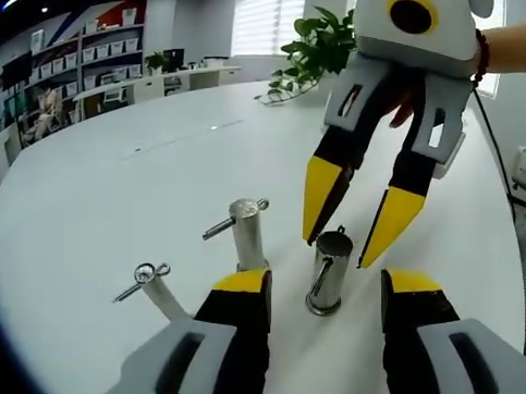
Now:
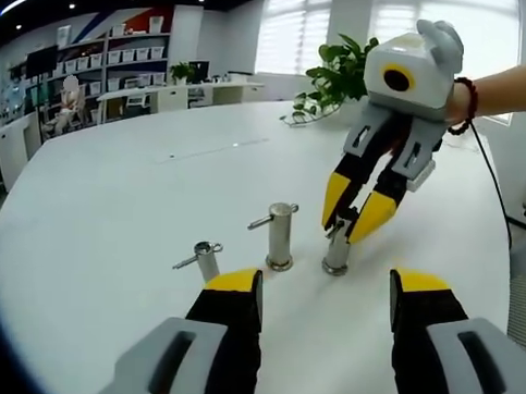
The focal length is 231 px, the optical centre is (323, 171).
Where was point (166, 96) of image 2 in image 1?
[142, 87]
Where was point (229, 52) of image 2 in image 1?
[204, 38]
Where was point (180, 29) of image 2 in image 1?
[153, 19]
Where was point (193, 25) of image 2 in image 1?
[166, 14]
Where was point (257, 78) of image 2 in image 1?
[233, 62]
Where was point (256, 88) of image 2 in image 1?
[233, 71]
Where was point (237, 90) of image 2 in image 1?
[214, 75]
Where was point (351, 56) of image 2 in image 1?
[328, 28]
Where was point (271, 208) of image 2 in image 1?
[235, 206]
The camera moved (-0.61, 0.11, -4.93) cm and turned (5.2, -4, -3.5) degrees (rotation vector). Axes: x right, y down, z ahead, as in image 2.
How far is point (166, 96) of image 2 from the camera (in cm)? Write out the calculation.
In image 1: (142, 87)
Lens distortion: too large to triangulate
Depth ~ 220.8 cm
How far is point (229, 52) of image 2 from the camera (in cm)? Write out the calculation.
In image 1: (204, 38)
Lens distortion: too large to triangulate
Depth ~ 445.1 cm
